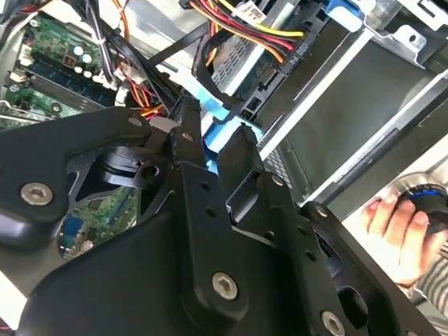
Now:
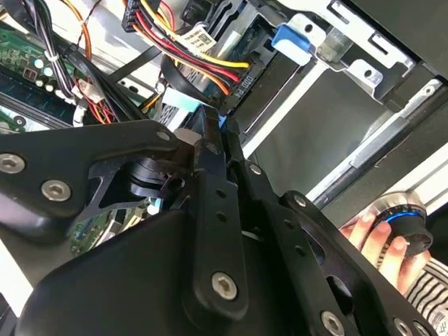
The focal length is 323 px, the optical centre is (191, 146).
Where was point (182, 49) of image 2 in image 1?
[239, 22]
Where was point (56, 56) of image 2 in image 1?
[103, 39]
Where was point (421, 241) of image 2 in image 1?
[441, 222]
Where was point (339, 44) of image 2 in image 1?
[384, 13]
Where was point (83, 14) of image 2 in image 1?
[121, 2]
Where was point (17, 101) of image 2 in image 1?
[57, 87]
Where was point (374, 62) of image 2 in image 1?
[420, 26]
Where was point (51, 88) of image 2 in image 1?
[89, 74]
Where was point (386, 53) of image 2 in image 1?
[434, 16]
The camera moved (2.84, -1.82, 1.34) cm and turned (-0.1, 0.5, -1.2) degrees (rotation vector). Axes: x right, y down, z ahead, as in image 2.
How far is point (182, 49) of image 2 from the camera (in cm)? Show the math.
Same point in image 1: (239, 22)
Lens distortion: small
With the camera's turn undone = (239, 22) rotated by (0.1, -0.5, 1.2) degrees = (239, 23)
Shift in x = 239 - 182 = 57 px
Pixels from centre = 239 - 191 = 48 px
Depth = (focal length * move right - pixels from centre * move ahead) / shift = (323 * 2.84 - 48 * 1.34) / 57 = (917.32 - 64.32) / 57 = 853 / 57 = 15.0 cm
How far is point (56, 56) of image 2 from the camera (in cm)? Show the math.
Same point in image 1: (103, 39)
Lens distortion: small
With the camera's turn undone = (103, 39) rotated by (0.1, -0.5, 1.2) degrees = (102, 36)
Shift in x = 102 - 56 = 46 px
Pixels from centre = 102 - 191 = -89 px
Depth = (focal length * move right - pixels from centre * move ahead) / shift = (323 * 2.84 - (-89) * 1.34) / 46 = (917.32 - (-119.26)) / 46 = 1036.58 / 46 = 22.5 cm
